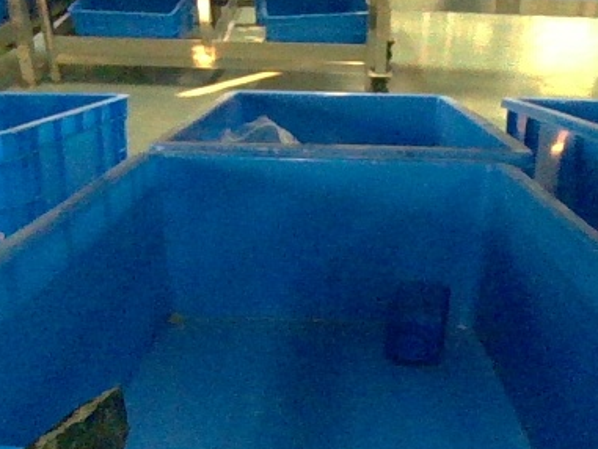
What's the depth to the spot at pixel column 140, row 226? about 51.6 cm
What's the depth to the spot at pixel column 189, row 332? about 56.5 cm
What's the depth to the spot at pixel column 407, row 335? about 49.8 cm
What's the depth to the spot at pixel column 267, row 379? about 49.7 cm
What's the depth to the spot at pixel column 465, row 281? about 55.4 cm
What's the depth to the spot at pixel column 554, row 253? about 38.6 cm
